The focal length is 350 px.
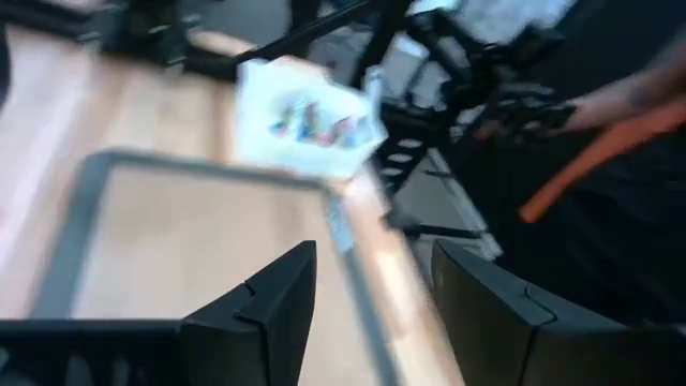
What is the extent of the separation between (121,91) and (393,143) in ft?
1.690

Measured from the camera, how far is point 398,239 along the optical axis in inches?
19.11

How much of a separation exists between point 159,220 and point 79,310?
0.348ft

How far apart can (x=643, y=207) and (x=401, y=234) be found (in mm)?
1610

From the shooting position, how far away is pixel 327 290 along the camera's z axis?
374 millimetres

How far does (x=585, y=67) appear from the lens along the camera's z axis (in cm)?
182.7

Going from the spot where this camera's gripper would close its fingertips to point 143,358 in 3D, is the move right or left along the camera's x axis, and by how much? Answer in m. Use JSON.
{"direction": "left", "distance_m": 0.031}

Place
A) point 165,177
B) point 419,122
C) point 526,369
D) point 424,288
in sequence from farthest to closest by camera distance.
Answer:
point 419,122
point 424,288
point 165,177
point 526,369

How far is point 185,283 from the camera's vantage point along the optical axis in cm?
31.1

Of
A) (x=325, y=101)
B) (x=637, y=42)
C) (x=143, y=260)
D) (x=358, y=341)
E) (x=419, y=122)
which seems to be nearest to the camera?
(x=143, y=260)

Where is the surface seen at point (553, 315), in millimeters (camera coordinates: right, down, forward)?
(37, 21, 61)

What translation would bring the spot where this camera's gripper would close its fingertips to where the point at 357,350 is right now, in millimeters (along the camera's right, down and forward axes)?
(2, 131, 230)

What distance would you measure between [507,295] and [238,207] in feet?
1.203

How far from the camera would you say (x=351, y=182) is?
532 mm

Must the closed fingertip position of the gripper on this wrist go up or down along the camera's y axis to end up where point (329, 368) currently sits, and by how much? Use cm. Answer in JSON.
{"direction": "down", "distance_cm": 13.7}

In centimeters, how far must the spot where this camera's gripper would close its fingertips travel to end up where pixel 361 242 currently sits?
34.3

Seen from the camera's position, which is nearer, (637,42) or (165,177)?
(165,177)

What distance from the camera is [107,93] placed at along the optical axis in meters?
0.441

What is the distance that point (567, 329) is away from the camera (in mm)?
56

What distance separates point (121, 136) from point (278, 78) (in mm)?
226

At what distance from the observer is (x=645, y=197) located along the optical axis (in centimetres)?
152.2

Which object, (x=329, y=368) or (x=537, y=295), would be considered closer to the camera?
(x=537, y=295)

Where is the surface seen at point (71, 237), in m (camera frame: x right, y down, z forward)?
(-0.236, 0.035, 0.295)

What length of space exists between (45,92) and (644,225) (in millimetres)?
2017

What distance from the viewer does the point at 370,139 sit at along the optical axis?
20.10 inches

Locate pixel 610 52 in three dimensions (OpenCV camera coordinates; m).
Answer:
(1.334, -0.729, 1.727)
